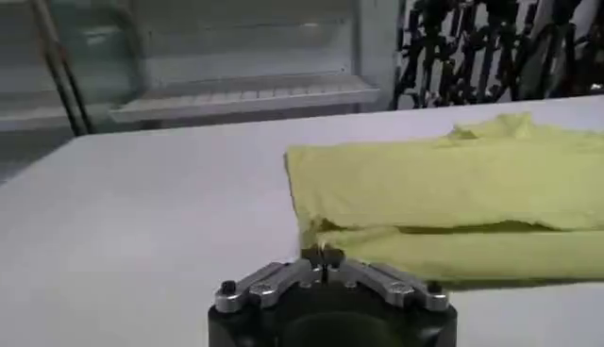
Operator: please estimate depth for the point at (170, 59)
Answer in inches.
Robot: 50.7 in
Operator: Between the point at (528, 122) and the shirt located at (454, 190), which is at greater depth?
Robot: the point at (528, 122)
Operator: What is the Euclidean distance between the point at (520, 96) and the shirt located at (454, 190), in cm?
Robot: 135.4 cm
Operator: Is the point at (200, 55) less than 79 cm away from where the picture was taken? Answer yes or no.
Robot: no
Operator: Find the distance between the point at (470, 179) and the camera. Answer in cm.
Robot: 38.1 cm
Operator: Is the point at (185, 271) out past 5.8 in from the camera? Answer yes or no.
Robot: yes
